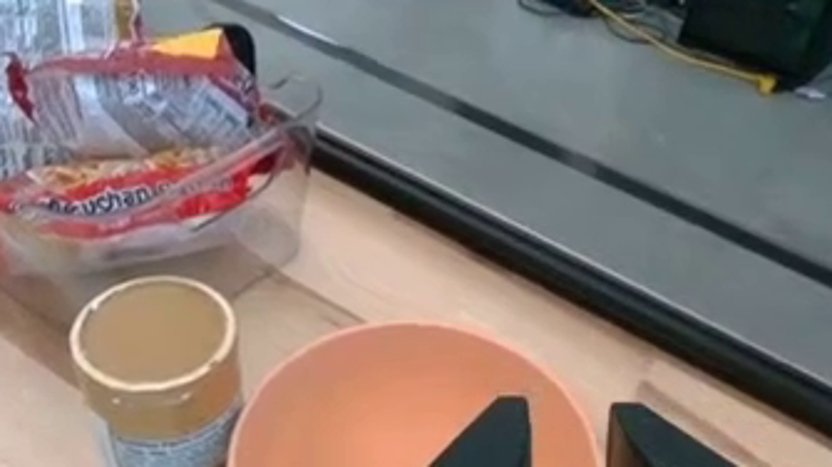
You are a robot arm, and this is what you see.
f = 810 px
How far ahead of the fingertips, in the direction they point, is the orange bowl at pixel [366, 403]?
The orange bowl at pixel [366, 403] is 24.3 cm ahead.

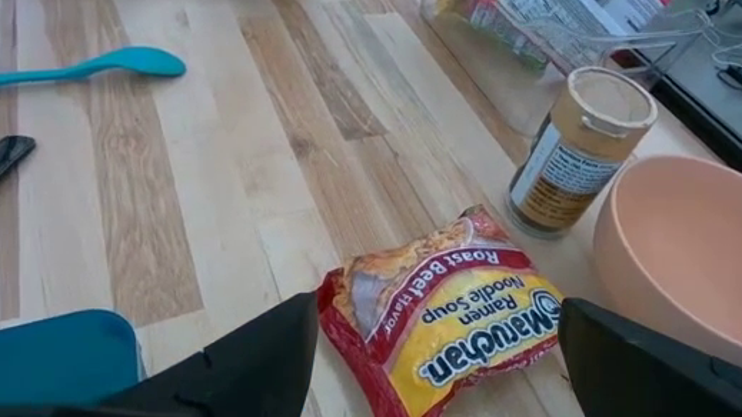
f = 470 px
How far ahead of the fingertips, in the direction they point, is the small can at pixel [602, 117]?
The small can at pixel [602, 117] is 17.6 cm ahead.

